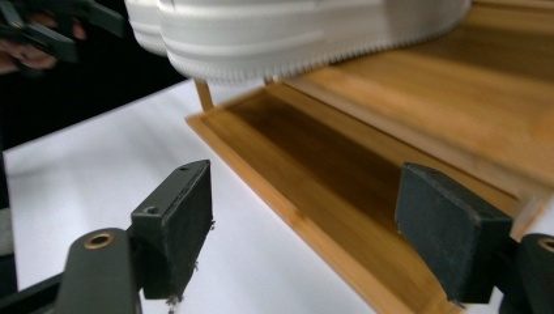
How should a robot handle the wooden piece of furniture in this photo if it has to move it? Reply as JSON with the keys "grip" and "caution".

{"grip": "Hold a solid wooden edge firmly and keep the piece level", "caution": "Move slowly so that anything resting on top doesn't slide off"}

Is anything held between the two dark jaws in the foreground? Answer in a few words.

No, the jaws are open and empty

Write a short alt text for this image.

Open gripper near a wooden rack on a white surface

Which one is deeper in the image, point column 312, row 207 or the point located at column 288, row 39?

That's point column 312, row 207.

